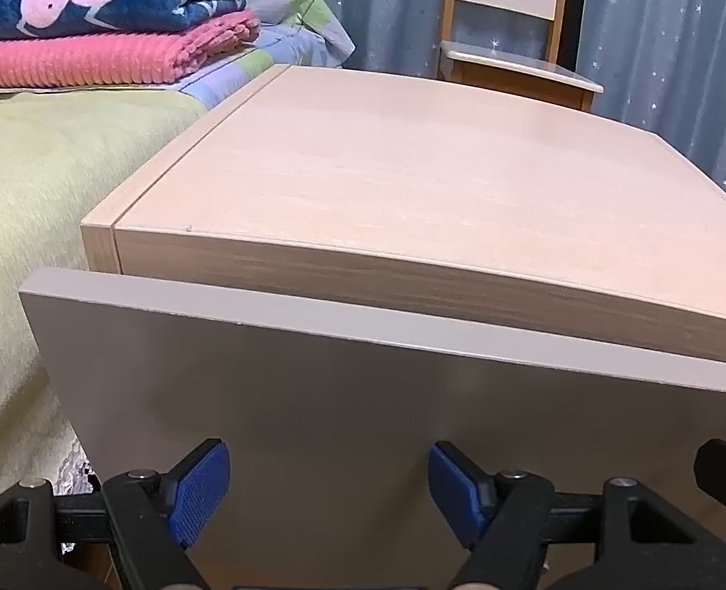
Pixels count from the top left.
camera distance: the spot at pixel (180, 269) less than the spot at pixel (199, 82)?
A: Yes
B: No
=> A
Depth of the spot at pixel (406, 185) from the viewer?
A: 40.6 cm
B: 23.4 cm
=> B
Can you tell how much farther the camera is from the spot at pixel (527, 201) than from the spot at pixel (365, 486)?
A: 8.1 cm
B: 4.1 cm
=> A
does the camera sit more than 38 cm from the spot at pixel (478, 283)
A: No
B: Yes
=> A
Guess how far the spot at pixel (55, 407) is from the lens.
A: 60.6 cm
B: 39.3 cm
=> B
how far between the spot at pixel (406, 185) and the spot at pixel (180, 269)
A: 17.2 cm
B: 10.9 cm
=> B
Compute the norm of the vector from the spot at pixel (199, 82) to the spot at pixel (478, 283).
A: 125.8 cm
B: 70.8 cm
=> B
